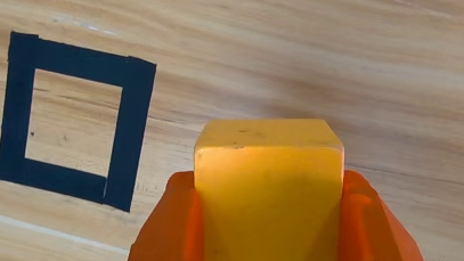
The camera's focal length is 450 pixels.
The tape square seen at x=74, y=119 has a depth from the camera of 30.0 cm.
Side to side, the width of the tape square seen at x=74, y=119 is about 10.1 cm.
